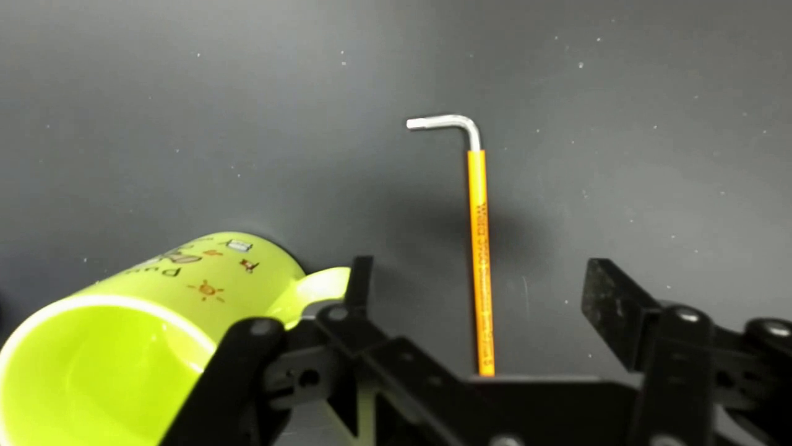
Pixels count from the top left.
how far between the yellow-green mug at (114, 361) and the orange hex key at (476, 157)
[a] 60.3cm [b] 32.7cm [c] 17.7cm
[c]
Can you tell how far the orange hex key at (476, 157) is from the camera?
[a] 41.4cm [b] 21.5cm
[b]
